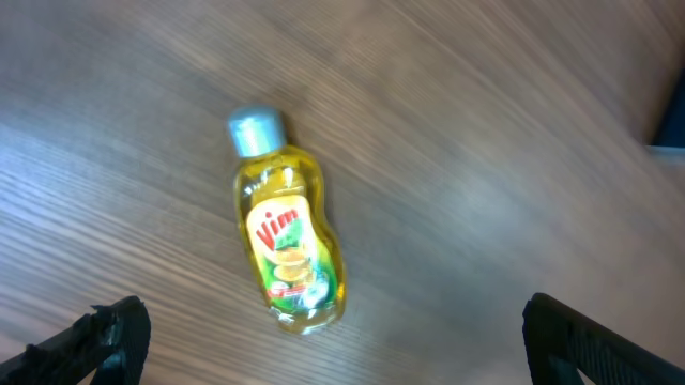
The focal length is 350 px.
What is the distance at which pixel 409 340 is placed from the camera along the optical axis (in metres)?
0.34

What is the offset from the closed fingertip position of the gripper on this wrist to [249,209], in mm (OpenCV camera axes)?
(-57, -24, 121)

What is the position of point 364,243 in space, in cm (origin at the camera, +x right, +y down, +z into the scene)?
(1.7, 4.0, 28.2)

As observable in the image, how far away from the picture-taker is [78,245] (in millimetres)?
241

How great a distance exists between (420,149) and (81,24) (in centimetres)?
22.4

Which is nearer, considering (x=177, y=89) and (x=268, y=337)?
(x=177, y=89)

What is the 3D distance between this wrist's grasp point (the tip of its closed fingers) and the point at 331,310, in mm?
166

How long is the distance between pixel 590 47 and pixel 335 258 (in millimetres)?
243

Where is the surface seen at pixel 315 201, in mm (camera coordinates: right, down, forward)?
(-19, 5, 232)

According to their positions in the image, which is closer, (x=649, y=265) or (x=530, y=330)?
(x=530, y=330)

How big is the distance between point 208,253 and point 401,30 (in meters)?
0.21

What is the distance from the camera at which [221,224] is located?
0.25m

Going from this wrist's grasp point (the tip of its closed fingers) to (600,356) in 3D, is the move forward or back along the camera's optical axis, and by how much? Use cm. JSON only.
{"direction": "back", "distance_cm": 2.8}

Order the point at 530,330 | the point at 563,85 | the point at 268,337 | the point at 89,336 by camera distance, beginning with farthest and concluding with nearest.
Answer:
the point at 268,337
the point at 563,85
the point at 530,330
the point at 89,336

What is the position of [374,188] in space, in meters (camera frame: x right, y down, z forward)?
(0.023, -0.004, 0.265)

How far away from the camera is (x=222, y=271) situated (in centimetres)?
26.9

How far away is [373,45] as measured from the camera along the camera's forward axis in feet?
0.74

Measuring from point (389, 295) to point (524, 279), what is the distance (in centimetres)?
13.6

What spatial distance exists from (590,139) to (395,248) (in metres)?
0.18

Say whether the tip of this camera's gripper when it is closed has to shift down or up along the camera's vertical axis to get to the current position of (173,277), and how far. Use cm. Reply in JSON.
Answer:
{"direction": "down", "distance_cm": 3.0}

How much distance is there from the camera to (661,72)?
272 mm

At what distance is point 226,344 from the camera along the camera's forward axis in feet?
0.98

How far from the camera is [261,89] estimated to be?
0.733ft

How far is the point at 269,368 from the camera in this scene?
316mm

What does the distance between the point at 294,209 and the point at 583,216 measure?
0.27m

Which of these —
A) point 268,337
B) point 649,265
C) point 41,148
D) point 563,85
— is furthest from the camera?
point 649,265

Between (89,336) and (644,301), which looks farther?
(644,301)
